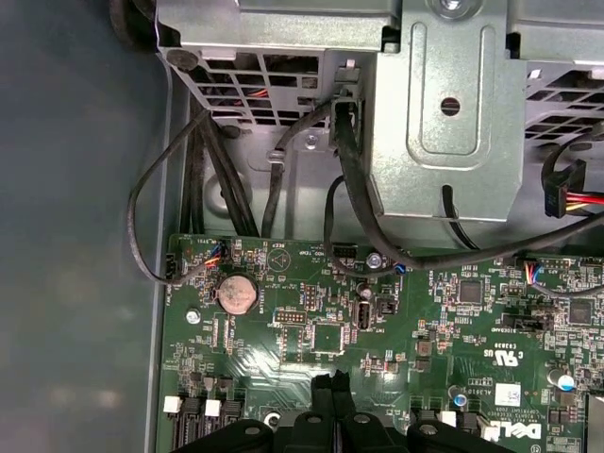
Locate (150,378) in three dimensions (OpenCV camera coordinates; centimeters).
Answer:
(-7.8, 7.7, 19.4)

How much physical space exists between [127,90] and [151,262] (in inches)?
3.20

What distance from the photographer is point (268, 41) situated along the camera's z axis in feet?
0.40

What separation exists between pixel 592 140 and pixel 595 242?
63mm

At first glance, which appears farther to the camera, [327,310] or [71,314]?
[327,310]

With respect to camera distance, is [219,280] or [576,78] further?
[219,280]

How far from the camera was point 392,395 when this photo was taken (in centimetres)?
19.7

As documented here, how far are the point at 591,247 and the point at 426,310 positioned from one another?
0.345ft

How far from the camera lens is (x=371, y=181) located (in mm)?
119

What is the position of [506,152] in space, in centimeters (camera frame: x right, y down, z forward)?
(6.5, -2.5, 11.7)

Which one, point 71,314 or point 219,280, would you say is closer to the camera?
point 71,314

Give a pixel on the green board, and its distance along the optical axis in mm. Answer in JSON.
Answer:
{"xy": [311, 311], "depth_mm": 199}

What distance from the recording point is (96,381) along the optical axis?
0.14 metres

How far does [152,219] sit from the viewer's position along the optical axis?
0.19 meters

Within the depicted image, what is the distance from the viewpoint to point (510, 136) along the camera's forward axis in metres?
0.12

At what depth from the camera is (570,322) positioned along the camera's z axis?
0.639ft

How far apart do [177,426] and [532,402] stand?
187 mm

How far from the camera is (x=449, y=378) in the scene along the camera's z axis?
0.20 m
